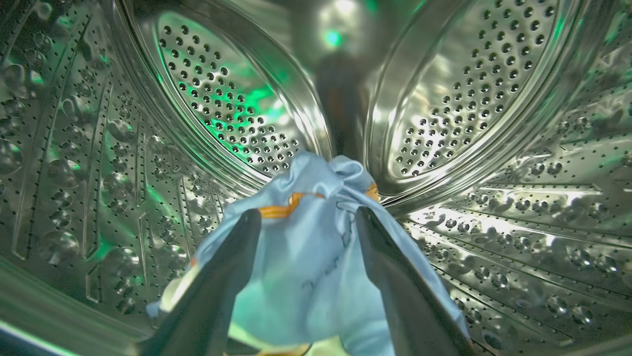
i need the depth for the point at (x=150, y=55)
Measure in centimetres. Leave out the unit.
25

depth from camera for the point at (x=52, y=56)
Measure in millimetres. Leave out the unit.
189

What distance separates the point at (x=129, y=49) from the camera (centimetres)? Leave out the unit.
24

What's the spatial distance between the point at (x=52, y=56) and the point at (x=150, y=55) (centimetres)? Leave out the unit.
8

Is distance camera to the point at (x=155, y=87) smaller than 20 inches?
Yes

